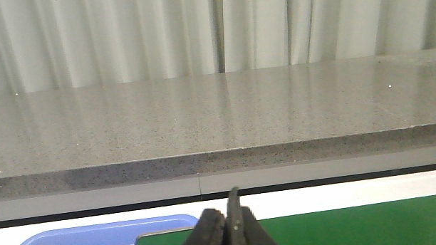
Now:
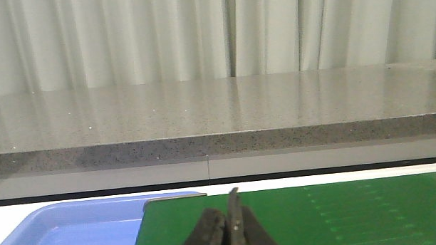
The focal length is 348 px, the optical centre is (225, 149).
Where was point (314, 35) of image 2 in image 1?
[304, 29]
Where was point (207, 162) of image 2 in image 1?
[198, 178]
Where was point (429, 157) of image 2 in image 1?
[418, 167]
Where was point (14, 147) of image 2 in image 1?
[0, 171]
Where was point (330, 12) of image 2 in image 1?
[320, 5]
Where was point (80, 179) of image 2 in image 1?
[70, 200]
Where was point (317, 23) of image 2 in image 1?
[306, 16]
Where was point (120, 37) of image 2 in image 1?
[104, 35]
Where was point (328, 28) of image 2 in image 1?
[318, 21]
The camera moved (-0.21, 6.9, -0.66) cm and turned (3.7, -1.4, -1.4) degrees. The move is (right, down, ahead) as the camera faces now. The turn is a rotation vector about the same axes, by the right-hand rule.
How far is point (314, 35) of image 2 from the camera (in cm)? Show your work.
Match in image 1: (304, 29)
Lens distortion: small
Without the rotation = (304, 29) rotated by (-3.7, 1.4, 1.4) degrees = (314, 55)
Parallax in y = 55 - 35 = 20 px
Pixels from centre = 55 - 149 = -94 px
Depth = (focal length * move down - pixels from centre * move ahead) / parallax = (348 * 6.9 - (-94) * (-0.66)) / 20 = (2401.2 - 62.04) / 20 = 2339.16 / 20 = 117.0 cm
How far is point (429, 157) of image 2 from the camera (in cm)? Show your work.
Match in image 1: (418, 167)
Lens distortion: small
Without the rotation = (418, 167) rotated by (-3.7, 1.4, 1.4) degrees = (430, 195)
Parallax in y = 195 - 157 = 38 px
Pixels from centre = 195 - 149 = 46 px
Depth = (focal length * move down - pixels from centre * move ahead) / parallax = (348 * 6.9 - 46 * (-0.66)) / 38 = (2401.2 - (-30.36)) / 38 = 2431.56 / 38 = 64.0 cm
